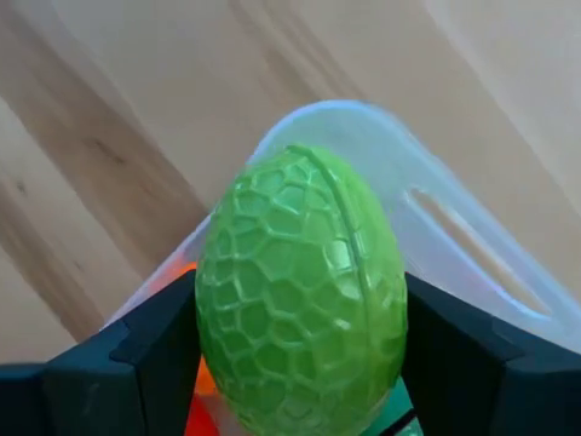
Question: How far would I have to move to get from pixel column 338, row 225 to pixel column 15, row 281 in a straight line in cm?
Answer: 16.9 cm

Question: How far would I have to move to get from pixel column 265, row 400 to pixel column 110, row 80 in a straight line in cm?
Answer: 15.6 cm

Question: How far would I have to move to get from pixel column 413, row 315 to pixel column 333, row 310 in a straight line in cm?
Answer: 2.5 cm

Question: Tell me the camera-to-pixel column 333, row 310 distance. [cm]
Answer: 7.0 cm

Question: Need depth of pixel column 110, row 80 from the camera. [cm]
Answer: 17.0 cm

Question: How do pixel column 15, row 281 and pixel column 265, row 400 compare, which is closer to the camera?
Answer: Pixel column 265, row 400

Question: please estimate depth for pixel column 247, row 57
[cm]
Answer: 17.4 cm

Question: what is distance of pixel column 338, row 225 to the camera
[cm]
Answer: 7.4 cm

